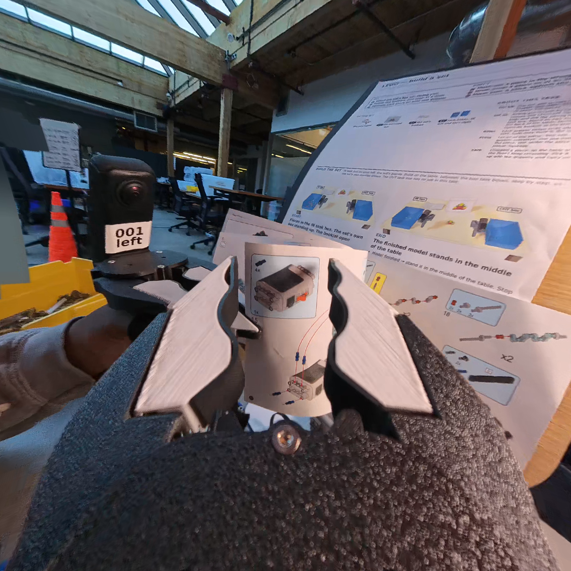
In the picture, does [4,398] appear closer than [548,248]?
No

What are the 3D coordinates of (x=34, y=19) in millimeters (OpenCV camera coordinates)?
(-4962, -5262, 4738)

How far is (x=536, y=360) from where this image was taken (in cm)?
16.6

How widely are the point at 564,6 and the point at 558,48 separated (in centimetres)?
299.9

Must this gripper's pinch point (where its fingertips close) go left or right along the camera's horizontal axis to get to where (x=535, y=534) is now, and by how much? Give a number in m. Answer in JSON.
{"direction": "right", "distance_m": 0.045}

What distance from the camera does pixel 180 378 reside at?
68 millimetres

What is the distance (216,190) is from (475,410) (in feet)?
14.57

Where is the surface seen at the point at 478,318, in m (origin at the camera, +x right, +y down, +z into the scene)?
(0.153, 0.026, 0.190)

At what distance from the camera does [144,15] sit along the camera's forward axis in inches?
152.13

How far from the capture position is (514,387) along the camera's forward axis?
0.17 metres

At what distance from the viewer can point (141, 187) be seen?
0.20 m

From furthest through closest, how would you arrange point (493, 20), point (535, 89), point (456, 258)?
point (493, 20) > point (535, 89) > point (456, 258)

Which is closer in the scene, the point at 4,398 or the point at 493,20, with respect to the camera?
the point at 4,398

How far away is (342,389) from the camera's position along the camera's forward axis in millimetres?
70

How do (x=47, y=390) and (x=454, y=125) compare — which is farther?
(x=454, y=125)

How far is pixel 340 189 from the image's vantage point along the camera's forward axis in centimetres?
31.6

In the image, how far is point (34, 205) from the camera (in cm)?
247.3

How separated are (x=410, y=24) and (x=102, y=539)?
16.487 feet

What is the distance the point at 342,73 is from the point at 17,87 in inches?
252.92

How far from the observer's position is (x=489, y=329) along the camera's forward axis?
18.5 cm

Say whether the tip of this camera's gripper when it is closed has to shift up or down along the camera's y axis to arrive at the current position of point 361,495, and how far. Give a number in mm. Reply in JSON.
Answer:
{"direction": "down", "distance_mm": 53}

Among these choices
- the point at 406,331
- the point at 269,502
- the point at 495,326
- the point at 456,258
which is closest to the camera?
the point at 269,502

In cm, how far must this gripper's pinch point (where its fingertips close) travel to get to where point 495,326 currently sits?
17.0

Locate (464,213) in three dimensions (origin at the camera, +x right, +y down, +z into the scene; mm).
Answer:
(168, -68, 225)

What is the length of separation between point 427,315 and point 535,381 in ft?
0.25

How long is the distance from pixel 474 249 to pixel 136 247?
0.31 metres

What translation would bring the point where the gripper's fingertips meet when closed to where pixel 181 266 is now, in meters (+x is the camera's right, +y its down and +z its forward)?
(-0.098, -0.004, 0.073)
